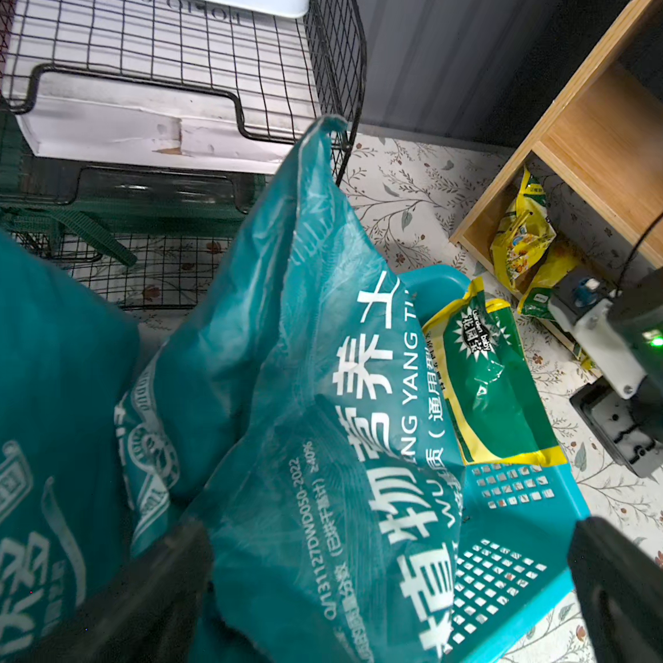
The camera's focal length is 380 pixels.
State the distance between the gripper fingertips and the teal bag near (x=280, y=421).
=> Around 7.7 centimeters.
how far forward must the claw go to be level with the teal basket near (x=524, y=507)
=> Around 17.5 centimeters.
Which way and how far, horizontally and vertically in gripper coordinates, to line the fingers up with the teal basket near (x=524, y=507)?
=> Right by 12.6 centimeters, down by 20.9 centimeters.
